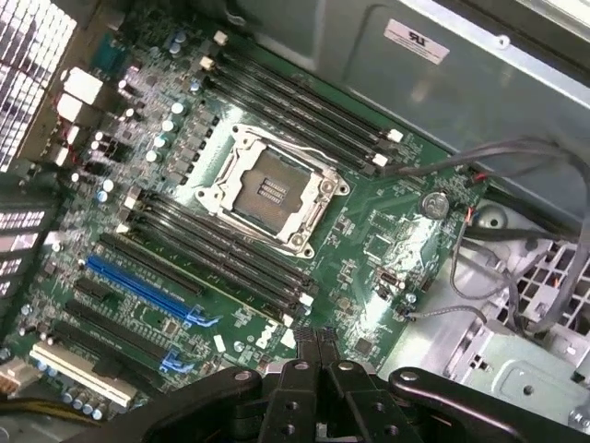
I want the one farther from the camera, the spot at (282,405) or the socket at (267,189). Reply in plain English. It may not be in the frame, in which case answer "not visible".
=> The socket at (267,189) lies farther out.
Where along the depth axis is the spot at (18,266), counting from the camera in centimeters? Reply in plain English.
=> Approximately 28.0 centimeters.
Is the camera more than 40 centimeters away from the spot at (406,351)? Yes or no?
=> No.
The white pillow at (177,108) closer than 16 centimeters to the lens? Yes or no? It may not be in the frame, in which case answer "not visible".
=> not visible
